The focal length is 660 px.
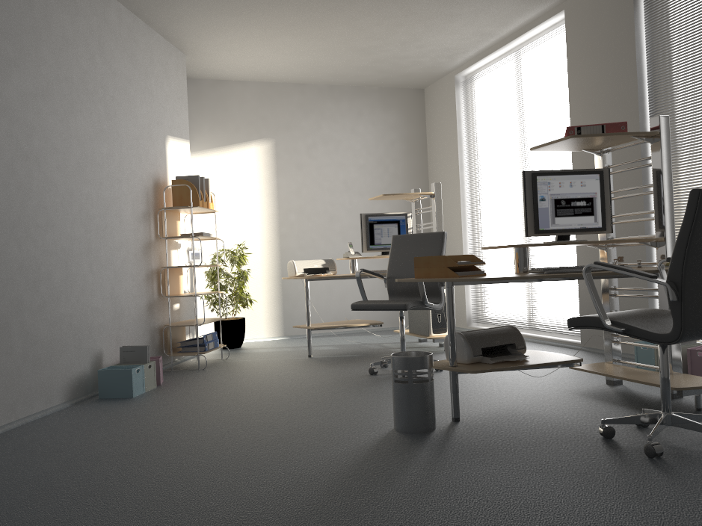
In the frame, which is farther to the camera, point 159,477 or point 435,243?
point 435,243

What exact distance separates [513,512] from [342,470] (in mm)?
766

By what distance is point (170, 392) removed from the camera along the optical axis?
15.0 feet

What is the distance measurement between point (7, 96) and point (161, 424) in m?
2.09

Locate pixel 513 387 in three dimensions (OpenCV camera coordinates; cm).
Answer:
(103, 79, 419)

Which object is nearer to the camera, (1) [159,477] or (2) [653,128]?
(1) [159,477]

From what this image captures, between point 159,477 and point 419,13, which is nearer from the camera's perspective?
point 159,477

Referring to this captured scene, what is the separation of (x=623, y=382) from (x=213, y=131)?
203 inches

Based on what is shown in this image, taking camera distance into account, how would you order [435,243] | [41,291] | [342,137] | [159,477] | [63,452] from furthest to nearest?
1. [342,137]
2. [435,243]
3. [41,291]
4. [63,452]
5. [159,477]

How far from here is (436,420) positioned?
3422 millimetres

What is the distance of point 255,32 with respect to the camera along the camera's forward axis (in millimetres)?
6067

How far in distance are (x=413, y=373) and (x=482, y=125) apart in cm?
462

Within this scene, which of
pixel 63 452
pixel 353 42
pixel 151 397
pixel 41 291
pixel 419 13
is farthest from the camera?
pixel 353 42

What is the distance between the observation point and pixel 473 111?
7.40m

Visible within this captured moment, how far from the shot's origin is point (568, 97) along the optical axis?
5.83m

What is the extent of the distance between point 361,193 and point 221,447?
5289mm

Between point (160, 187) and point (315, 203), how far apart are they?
7.72ft

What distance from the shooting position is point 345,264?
26.1 ft

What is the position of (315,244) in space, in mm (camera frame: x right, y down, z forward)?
(-424, -217, 7841)

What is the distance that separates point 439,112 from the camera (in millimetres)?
7969

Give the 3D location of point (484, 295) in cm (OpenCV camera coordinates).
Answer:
(151, 37, 753)

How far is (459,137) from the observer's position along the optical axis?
759cm

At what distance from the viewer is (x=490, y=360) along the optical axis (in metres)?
3.39
